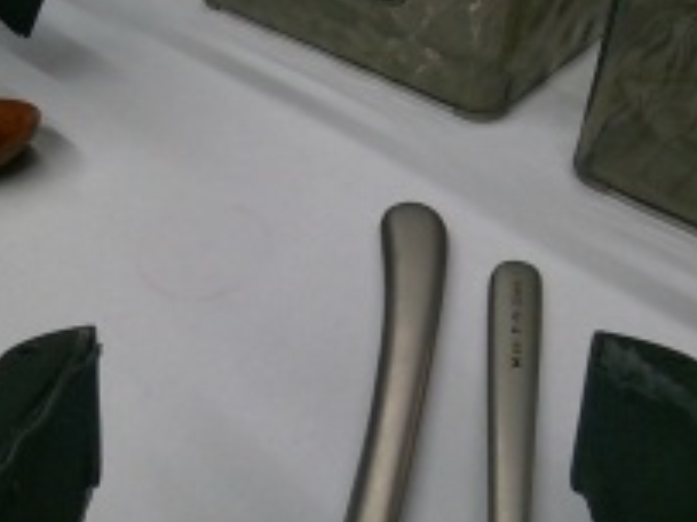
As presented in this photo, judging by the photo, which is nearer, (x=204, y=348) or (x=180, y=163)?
(x=204, y=348)

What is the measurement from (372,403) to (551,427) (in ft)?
0.13

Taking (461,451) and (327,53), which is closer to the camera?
(461,451)

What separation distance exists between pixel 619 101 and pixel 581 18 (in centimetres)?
6.7

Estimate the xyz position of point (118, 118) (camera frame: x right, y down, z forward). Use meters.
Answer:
(-0.083, -0.051, 0.266)

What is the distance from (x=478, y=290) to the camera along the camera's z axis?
0.20m

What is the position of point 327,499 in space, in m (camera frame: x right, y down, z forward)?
(-0.005, 0.052, 0.159)

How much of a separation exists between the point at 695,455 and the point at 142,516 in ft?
0.39

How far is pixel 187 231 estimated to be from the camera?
222mm

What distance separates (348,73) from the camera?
280 millimetres

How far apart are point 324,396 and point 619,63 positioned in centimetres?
11.5

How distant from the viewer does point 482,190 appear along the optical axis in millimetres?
231

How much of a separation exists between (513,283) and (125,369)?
10.3cm

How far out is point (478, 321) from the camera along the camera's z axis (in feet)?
0.64

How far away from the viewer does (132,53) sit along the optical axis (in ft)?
0.98

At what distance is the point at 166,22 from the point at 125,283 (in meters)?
0.15

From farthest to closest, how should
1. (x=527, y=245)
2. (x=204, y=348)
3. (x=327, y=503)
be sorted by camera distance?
(x=527, y=245) > (x=204, y=348) > (x=327, y=503)

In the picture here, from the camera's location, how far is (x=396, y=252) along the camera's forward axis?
0.686 feet

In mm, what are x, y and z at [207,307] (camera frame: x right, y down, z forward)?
(-38, 13, 200)

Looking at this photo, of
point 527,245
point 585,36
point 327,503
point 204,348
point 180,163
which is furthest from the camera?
point 585,36

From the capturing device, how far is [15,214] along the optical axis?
231 mm

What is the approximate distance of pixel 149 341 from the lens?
192mm

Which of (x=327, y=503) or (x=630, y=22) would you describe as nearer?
(x=327, y=503)
